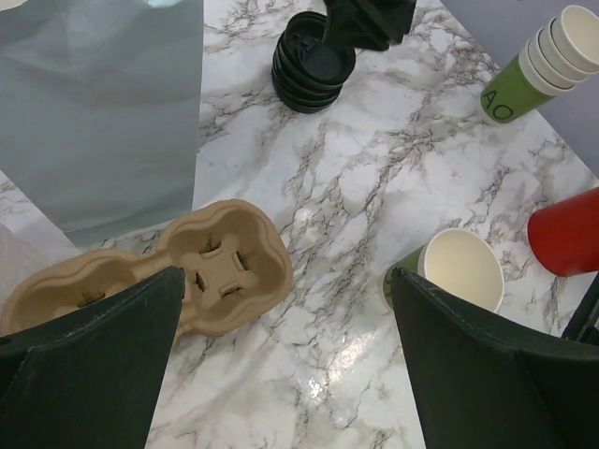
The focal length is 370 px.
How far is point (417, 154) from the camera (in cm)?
51.0
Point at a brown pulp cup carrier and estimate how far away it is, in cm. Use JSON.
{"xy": [227, 247], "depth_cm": 35.7}
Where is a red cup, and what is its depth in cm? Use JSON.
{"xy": [564, 228], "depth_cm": 47.9}
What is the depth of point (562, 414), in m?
0.056
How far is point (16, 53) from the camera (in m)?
0.141
